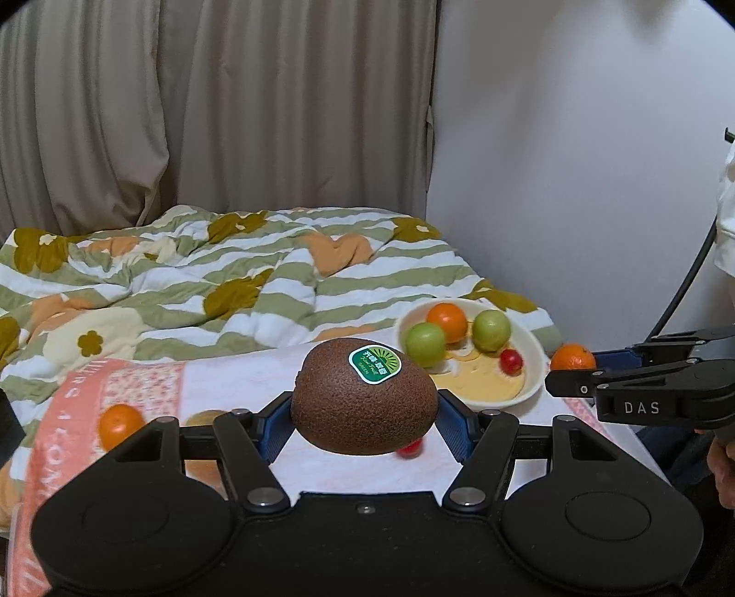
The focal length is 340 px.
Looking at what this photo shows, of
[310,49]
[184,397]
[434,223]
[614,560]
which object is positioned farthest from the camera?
[434,223]

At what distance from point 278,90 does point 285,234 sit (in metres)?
0.630

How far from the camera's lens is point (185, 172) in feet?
3.793

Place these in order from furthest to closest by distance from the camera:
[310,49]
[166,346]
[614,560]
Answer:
[310,49]
[166,346]
[614,560]

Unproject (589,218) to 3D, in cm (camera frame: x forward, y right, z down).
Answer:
(72.7, 57.4, -26.3)

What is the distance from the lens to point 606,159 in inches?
24.62

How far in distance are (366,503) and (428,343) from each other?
1.086 ft

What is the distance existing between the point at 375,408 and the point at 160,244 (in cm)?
111.7

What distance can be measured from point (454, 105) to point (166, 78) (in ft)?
3.692

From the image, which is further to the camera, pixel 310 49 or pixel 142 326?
pixel 310 49

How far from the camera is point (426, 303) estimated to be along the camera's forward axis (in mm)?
469

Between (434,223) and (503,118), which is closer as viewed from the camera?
(503,118)

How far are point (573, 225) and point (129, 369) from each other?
3.316 ft

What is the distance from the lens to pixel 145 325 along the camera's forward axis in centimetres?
67.4

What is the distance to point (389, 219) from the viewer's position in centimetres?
125.2

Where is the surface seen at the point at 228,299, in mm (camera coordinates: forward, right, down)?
(769, -329, -48)

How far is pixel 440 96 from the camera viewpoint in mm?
1175

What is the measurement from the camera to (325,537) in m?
0.051

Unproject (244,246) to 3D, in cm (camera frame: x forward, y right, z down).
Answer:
(102.1, -39.0, -23.1)

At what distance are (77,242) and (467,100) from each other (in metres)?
1.540

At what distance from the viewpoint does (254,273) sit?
2.948 ft

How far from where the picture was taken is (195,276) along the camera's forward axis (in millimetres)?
842
